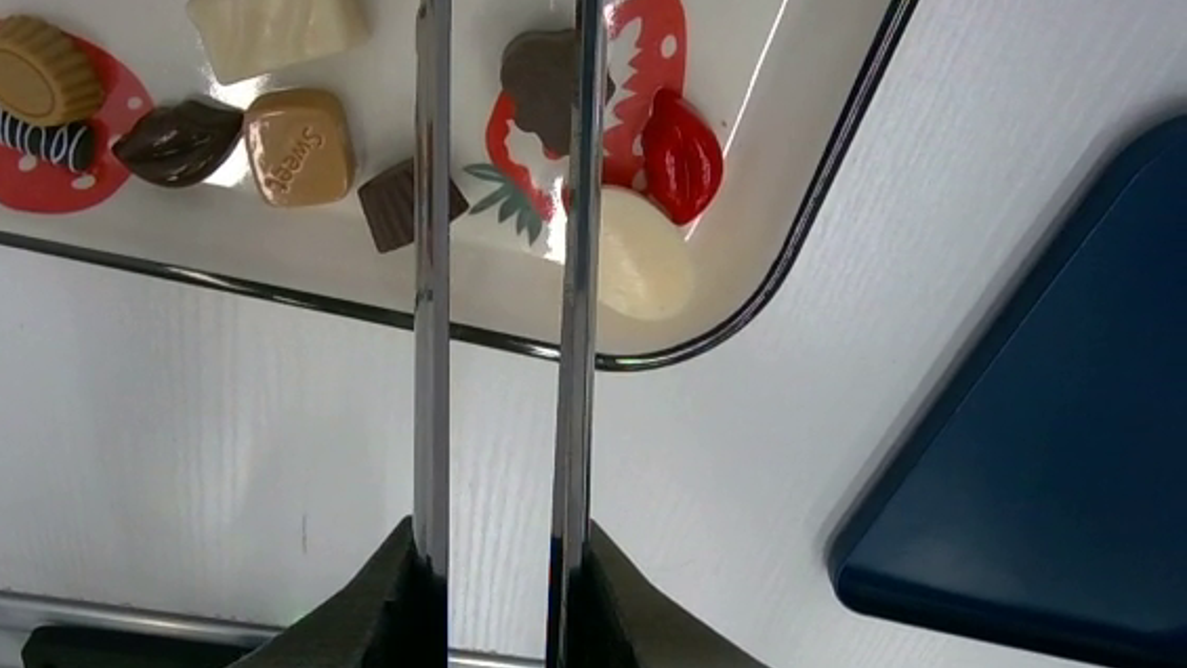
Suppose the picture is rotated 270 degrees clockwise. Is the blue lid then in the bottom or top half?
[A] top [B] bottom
[A]
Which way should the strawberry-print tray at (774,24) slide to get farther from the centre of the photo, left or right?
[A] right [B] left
[A]
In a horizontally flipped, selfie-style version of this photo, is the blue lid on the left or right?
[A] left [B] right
[A]
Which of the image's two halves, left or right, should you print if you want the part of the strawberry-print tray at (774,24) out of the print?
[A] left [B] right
[A]
